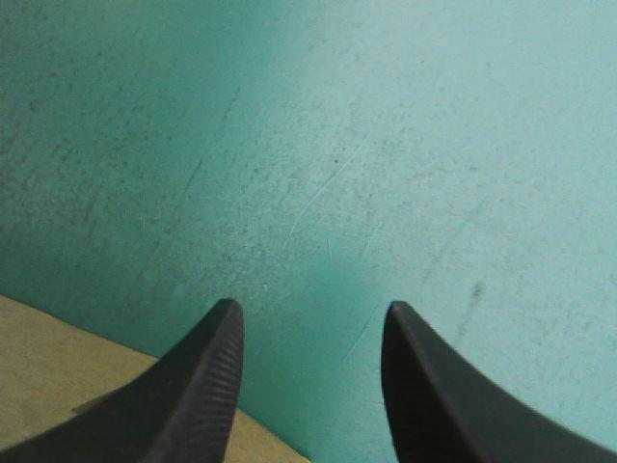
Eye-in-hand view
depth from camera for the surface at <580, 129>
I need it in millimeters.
approximately 301 mm

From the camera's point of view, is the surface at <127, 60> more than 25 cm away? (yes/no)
yes

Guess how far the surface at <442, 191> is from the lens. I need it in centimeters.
approximately 30.1 cm

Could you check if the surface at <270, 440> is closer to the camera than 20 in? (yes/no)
yes

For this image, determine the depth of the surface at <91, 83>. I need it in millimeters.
approximately 318 mm

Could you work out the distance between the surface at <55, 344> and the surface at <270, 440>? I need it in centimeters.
approximately 14.3 cm

